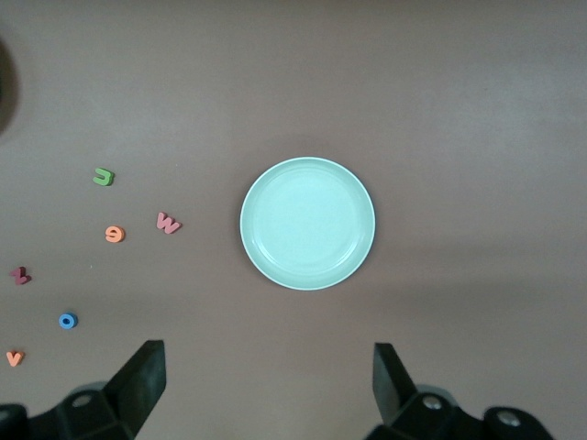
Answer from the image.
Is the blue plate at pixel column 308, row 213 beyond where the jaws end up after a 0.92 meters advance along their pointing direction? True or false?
False
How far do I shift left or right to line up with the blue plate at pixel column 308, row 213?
34 millimeters right
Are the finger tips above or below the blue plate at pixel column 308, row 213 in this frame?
Below
